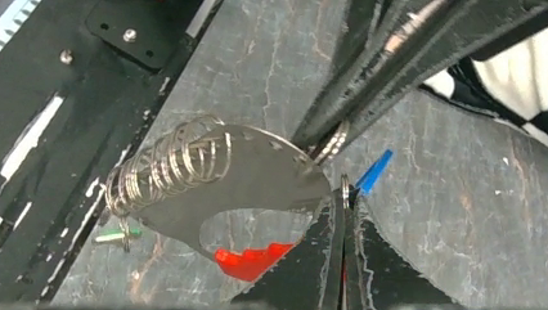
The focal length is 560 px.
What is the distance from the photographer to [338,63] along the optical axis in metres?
0.183

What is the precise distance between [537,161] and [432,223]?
207mm

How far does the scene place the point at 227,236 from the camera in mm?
474

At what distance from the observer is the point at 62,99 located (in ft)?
1.459

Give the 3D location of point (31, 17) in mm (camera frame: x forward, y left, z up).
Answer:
(452, 183, 106)

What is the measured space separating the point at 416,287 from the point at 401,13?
90 millimetres

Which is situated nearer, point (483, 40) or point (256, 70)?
point (483, 40)

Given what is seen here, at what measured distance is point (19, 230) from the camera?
1.350ft

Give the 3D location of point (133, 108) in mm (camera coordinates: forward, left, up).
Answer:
(469, 111, 38)

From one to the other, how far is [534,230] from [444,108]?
187mm

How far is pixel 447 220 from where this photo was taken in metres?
0.582

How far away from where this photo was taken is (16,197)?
41.5cm

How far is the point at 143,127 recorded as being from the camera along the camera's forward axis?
1.541ft

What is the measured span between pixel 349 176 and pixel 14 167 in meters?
0.284

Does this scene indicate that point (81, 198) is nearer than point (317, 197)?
No

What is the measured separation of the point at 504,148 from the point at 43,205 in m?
0.506

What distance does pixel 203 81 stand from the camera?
0.505 m

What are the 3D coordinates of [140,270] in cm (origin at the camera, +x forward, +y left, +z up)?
(43.8, 9.8, -8.7)

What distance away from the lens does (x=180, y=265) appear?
17.77 inches

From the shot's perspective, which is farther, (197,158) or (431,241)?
(431,241)

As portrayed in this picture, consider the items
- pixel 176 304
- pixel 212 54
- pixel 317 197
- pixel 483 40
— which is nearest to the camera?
pixel 483 40

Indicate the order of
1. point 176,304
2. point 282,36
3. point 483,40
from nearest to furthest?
point 483,40 → point 176,304 → point 282,36

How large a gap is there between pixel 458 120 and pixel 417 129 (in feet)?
0.223
